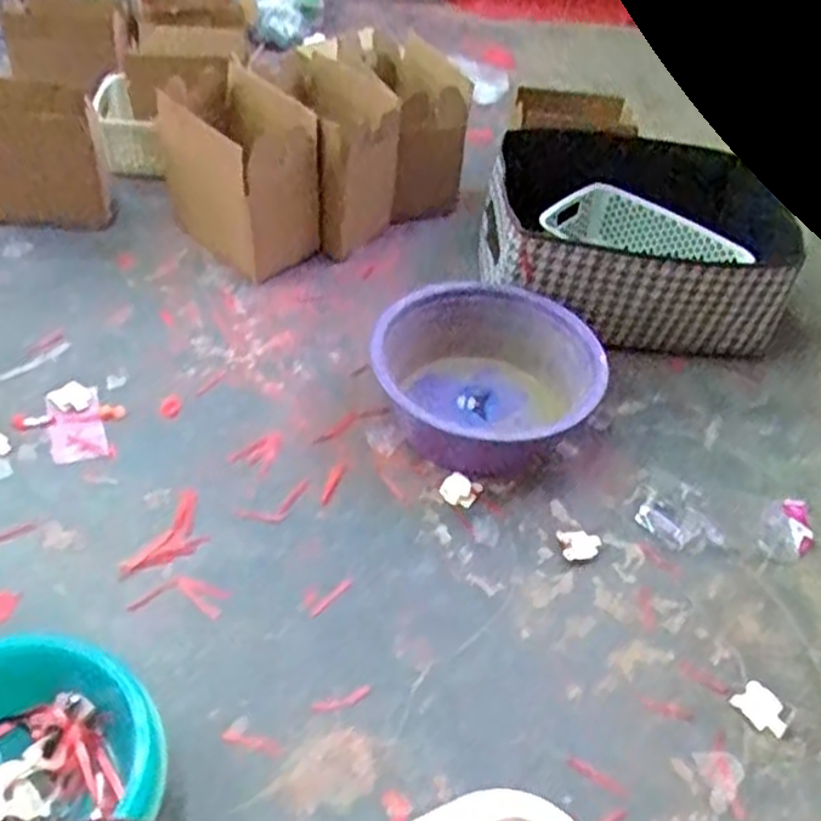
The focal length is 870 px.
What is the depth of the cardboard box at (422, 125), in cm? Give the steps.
Edge pixels: (370, 26), (432, 217)
Real size ≈ 33.4 cm
Size in pixels = √((432 - 370)² + (217 - 26)²) = 201 px
Distance from the camera = focal length × real size / size in pixels = 870 × 33.4 / 201 = 144.6 cm
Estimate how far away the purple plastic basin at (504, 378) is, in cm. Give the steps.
Edge pixels: (371, 367), (609, 367)
Real size ≈ 31.0 cm
Size in pixels = 609 - 371 = 238 px
Distance from the camera = focal length × real size / size in pixels = 870 × 31.0 / 238 = 113.3 cm
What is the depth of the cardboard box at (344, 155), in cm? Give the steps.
Edge pixels: (298, 48), (369, 242)
Real size ≈ 33.0 cm
Size in pixels = √((369 - 298)² + (242 - 48)²) = 207 px
Distance from the camera = focal length × real size / size in pixels = 870 × 33.0 / 207 = 138.7 cm
